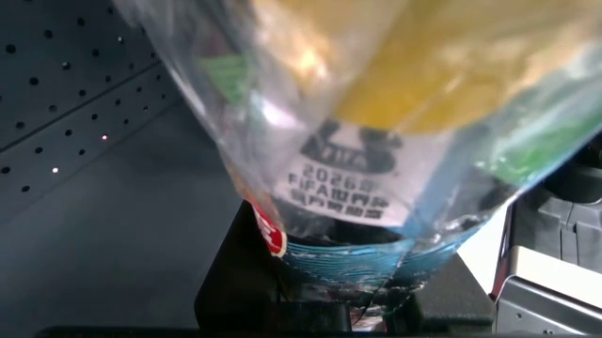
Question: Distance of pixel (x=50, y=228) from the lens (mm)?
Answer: Roughly 238 millimetres.

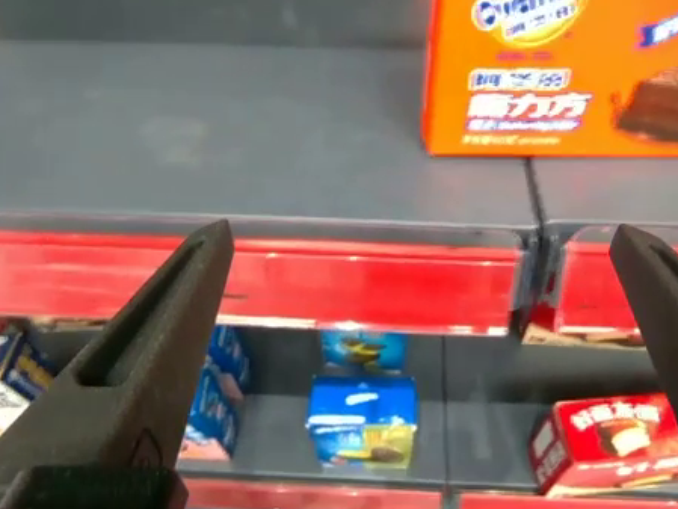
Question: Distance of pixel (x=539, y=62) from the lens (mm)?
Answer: Roughly 187 millimetres.

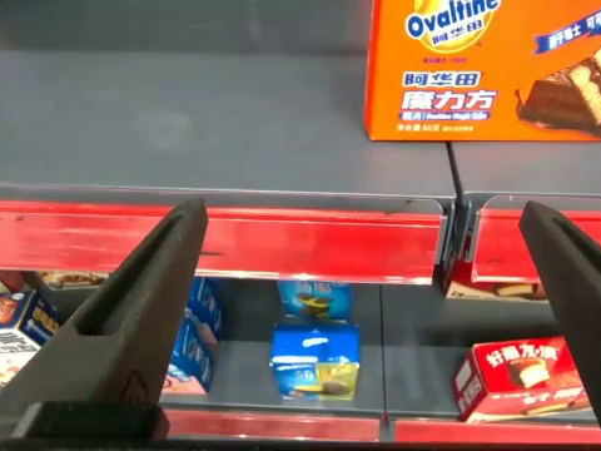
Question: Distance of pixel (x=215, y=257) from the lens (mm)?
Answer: Roughly 233 millimetres.

